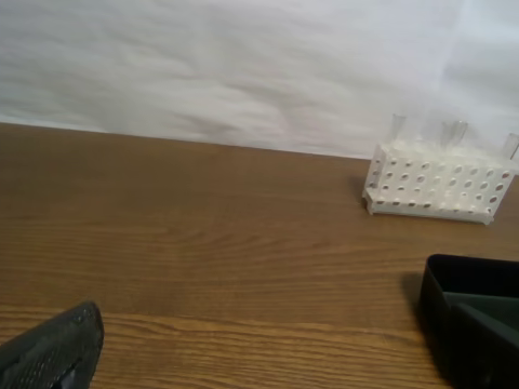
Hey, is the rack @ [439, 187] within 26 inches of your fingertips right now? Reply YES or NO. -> YES
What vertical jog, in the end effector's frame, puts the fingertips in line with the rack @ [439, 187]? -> down 4.9 inches
